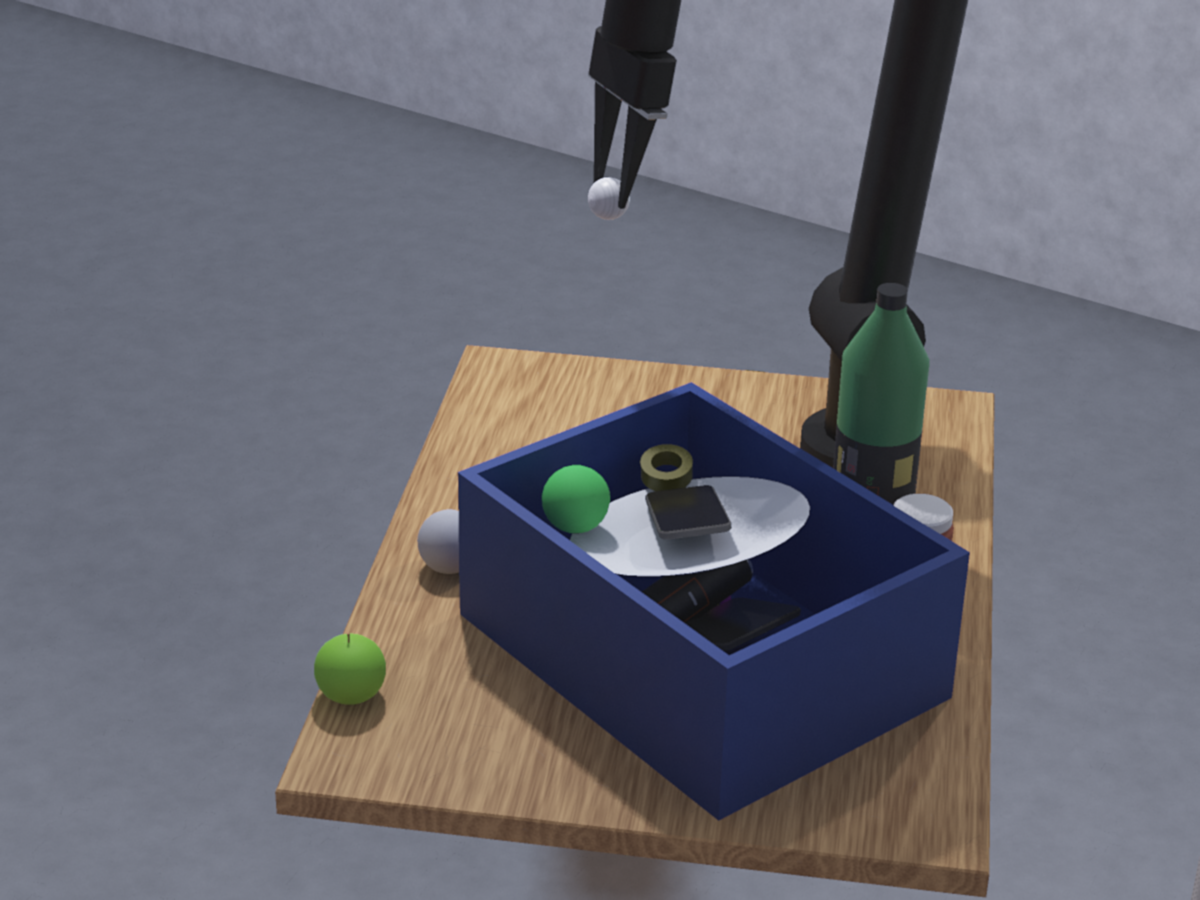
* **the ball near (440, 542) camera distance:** 8 feet
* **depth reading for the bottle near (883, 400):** 7 feet
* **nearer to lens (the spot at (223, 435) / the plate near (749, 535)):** the plate near (749, 535)
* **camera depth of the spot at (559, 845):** 7 feet
